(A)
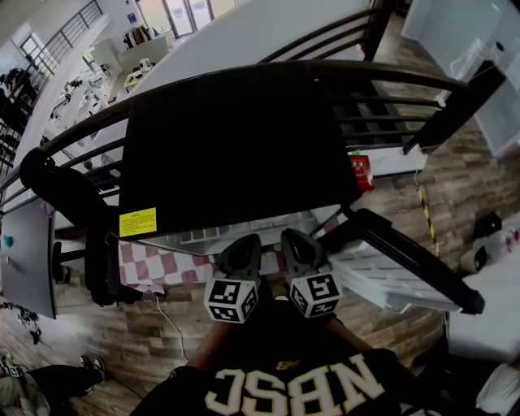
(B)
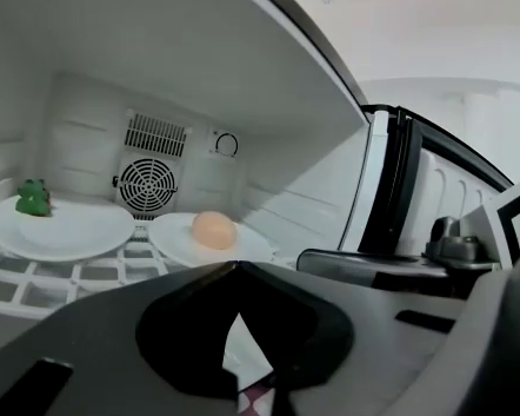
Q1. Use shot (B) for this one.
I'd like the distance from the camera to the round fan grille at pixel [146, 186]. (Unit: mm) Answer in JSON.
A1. {"result_mm": 225}

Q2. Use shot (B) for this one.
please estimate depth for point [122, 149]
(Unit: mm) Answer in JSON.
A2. {"result_mm": 190}

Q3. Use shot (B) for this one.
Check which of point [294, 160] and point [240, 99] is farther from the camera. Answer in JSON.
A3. {"result": "point [294, 160]"}

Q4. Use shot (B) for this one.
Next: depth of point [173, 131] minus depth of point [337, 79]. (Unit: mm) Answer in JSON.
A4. {"result_mm": 107}

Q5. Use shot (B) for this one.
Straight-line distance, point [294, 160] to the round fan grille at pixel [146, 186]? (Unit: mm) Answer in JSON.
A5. {"result_mm": 224}

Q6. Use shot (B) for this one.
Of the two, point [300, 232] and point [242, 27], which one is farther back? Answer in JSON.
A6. {"result": "point [300, 232]"}

